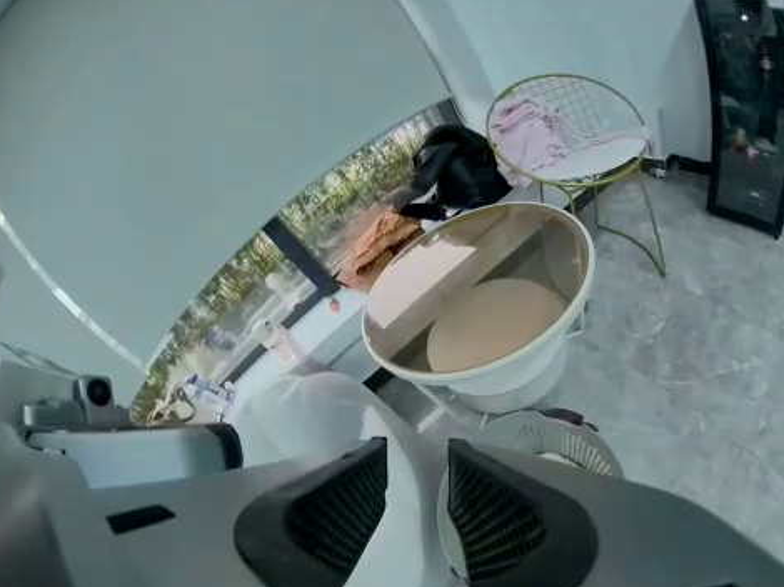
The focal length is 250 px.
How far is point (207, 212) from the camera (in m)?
0.69
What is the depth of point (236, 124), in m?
0.61
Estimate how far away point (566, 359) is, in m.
0.75
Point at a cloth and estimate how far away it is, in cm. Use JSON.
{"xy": [391, 234], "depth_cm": 88.7}
